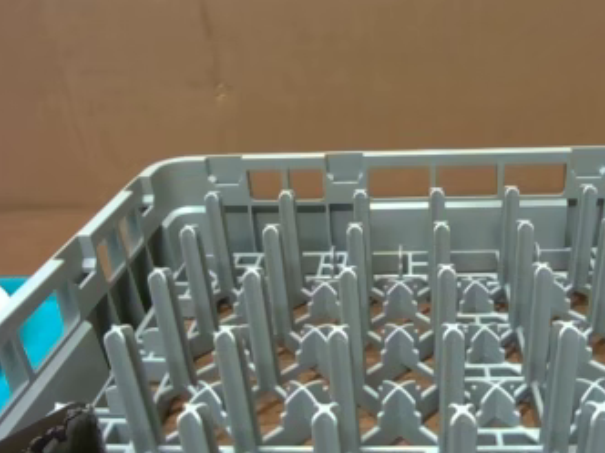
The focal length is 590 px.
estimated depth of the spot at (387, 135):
59.5 cm
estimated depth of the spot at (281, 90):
58.8 cm
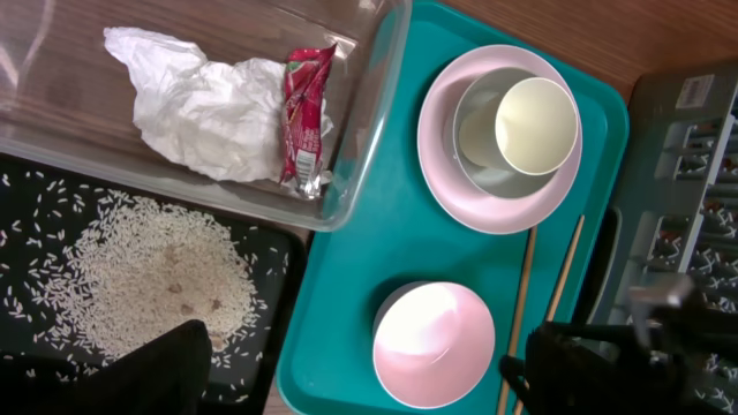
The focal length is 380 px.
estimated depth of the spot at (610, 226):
41.9 cm
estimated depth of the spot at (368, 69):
32.7 cm
